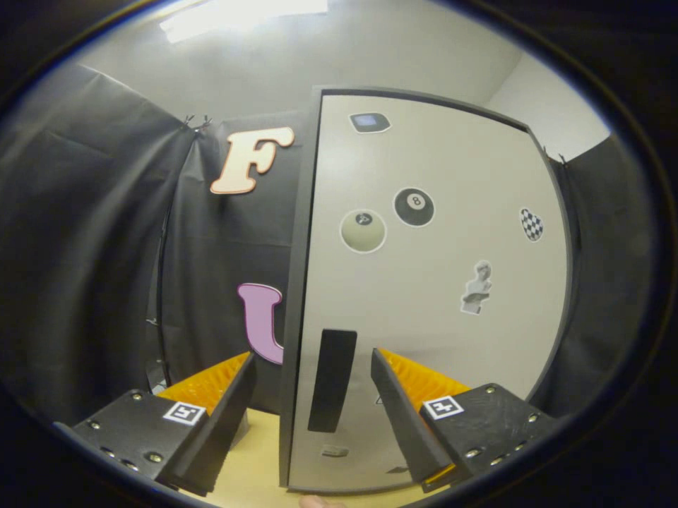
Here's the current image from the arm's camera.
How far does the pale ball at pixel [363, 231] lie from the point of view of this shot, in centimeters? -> 21.7 cm
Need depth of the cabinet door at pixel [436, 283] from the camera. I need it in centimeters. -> 20.3 cm
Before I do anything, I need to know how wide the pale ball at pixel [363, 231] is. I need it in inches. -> 1.7 in
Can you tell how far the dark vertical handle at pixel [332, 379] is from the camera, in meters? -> 0.203 m
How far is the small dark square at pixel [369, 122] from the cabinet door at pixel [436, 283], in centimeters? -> 22.6 cm
